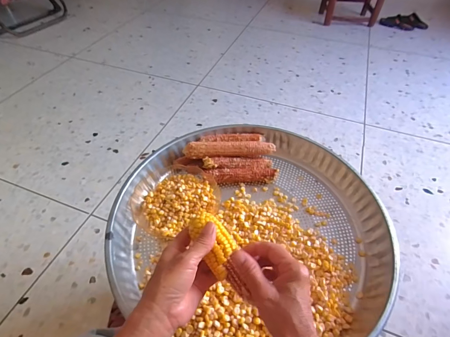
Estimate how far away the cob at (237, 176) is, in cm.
60.9
